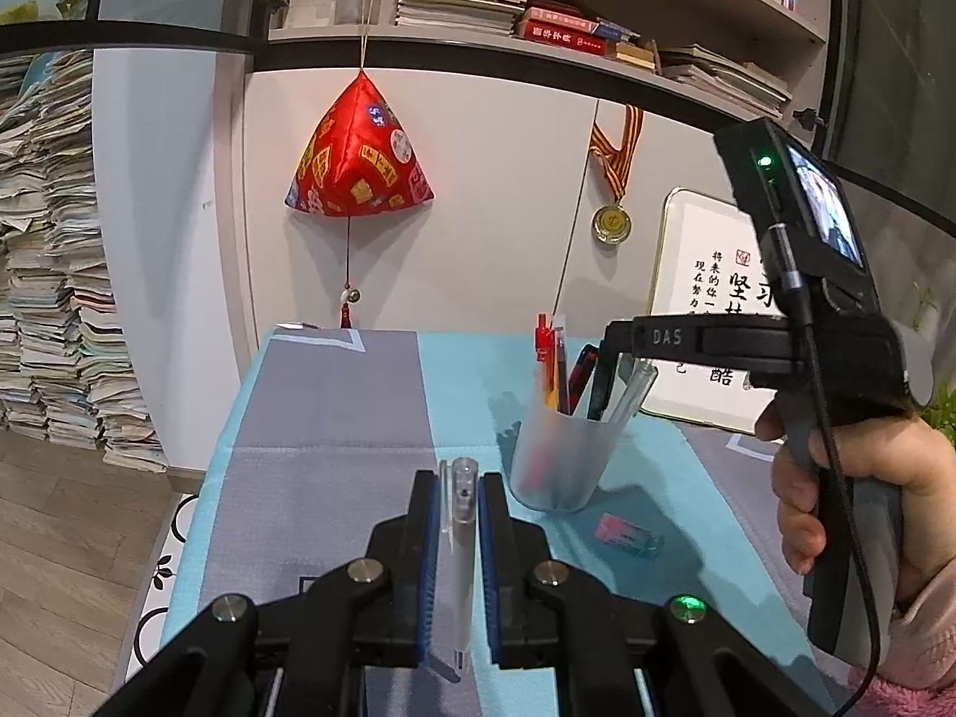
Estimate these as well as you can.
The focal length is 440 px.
<question>Moving at the same steady speed straight from the camera, which could the gripper reach first, the cup or the medal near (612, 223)?</question>
<answer>the cup</answer>
<question>If the camera's view of one object were obstructed by the other after lining them up, which would be doing the obstructing, the medal or the cup?</question>
<answer>the cup</answer>
